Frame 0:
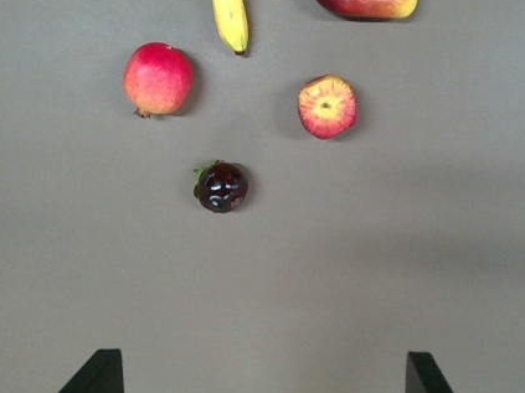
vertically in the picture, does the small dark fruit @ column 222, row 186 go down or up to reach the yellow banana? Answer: up
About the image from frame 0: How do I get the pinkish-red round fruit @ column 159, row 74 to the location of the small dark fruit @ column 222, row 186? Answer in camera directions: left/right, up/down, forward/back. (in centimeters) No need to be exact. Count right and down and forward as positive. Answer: [6, 12, 4]
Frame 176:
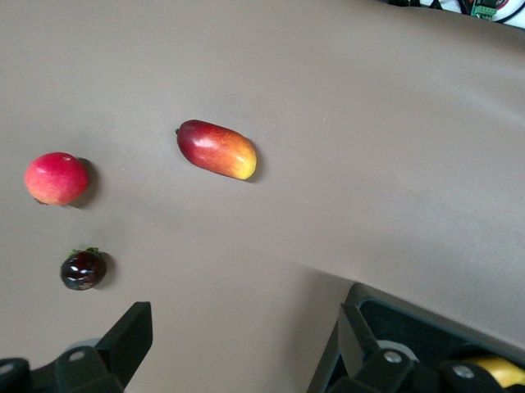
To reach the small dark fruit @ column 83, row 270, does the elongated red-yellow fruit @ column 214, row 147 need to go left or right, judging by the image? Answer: left
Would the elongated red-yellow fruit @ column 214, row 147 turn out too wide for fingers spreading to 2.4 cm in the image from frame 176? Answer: yes
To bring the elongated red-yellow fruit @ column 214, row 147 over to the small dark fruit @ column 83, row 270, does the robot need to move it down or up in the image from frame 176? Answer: down
